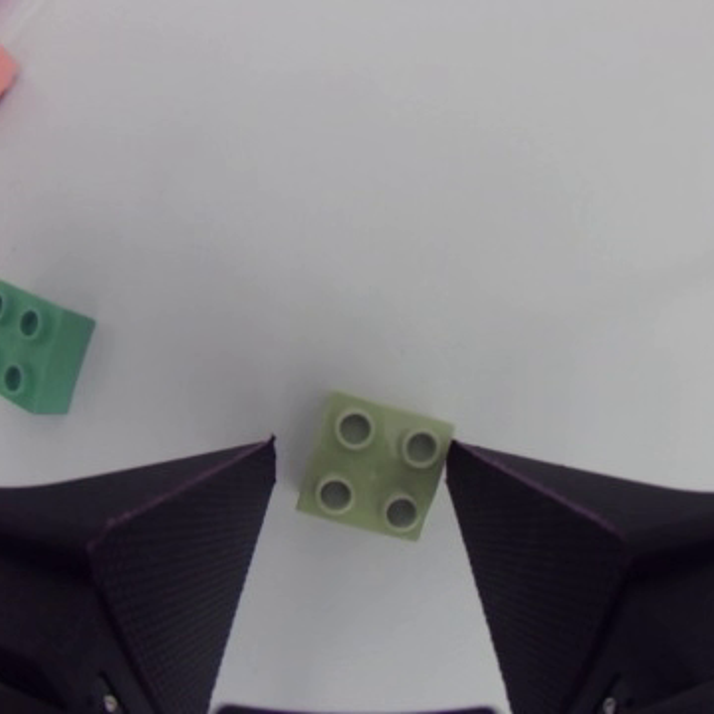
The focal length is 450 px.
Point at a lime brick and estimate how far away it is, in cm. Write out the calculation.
Location: (379, 461)
Edge pixels: (314, 450), (436, 485)
Span in the image = sqrt((436 - 314)**2 + (485 - 450)**2) = 127 px
Physical span ~ 3.0 cm
Depth = focal length * physical span / span in the image = 450 * 3.0 / 127 = 10.6 cm
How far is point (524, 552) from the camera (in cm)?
7.2
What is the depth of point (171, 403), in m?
0.120
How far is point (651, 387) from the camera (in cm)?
13.2
